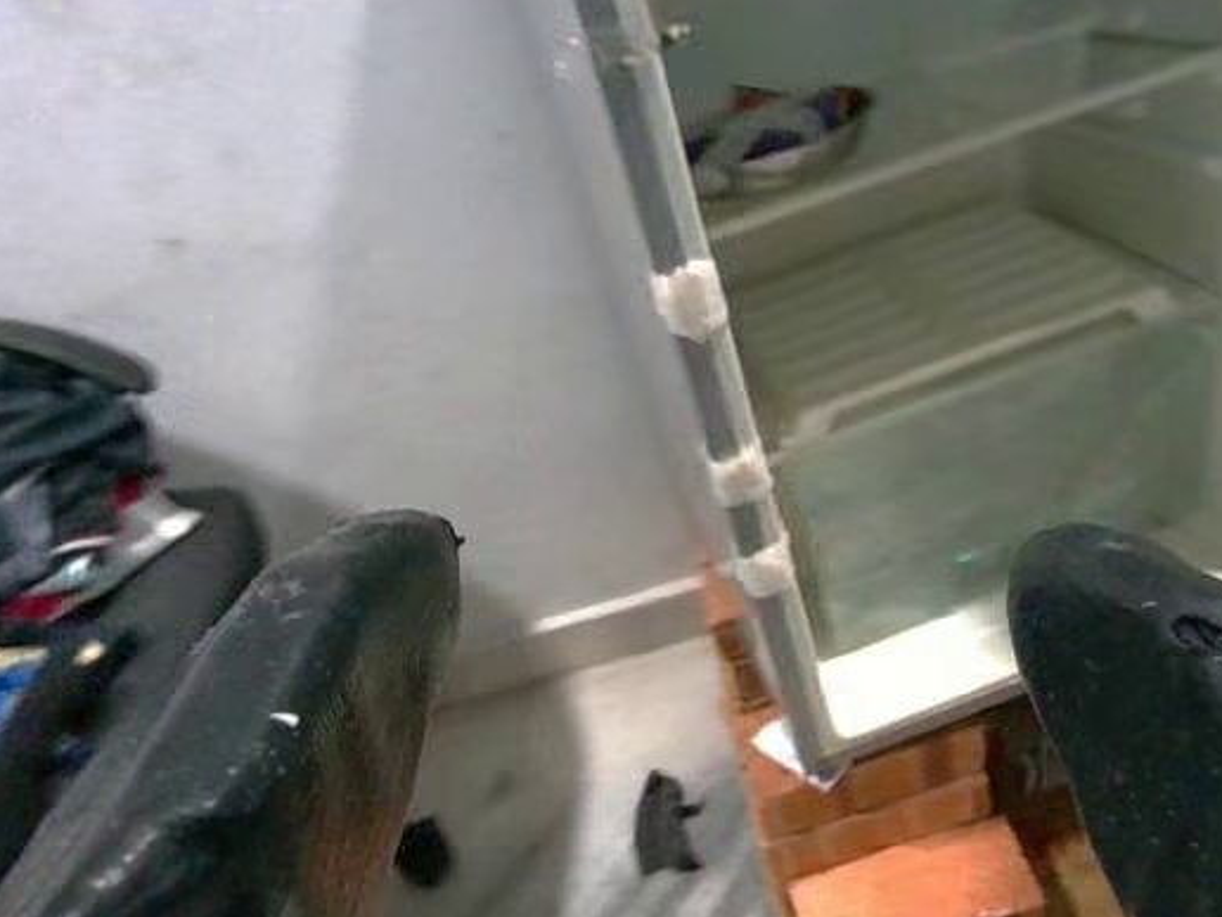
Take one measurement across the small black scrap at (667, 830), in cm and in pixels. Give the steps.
True span ≈ 10.6 cm
Edges: (666, 871), (670, 777)
Apparent span = √((670 - 666)² + (871 - 777)²) = 94 px
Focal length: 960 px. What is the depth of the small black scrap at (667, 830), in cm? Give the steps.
Depth = focal length × true span / apparent span = 960 × 10.6 / 94 = 108.3 cm
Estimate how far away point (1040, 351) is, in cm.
71.9
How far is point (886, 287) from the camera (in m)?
0.837
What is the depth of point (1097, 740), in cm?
8.3
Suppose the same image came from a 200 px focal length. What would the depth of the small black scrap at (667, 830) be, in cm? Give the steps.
Depth = focal length × true span / apparent span = 200 × 10.6 / 94 = 22.6 cm
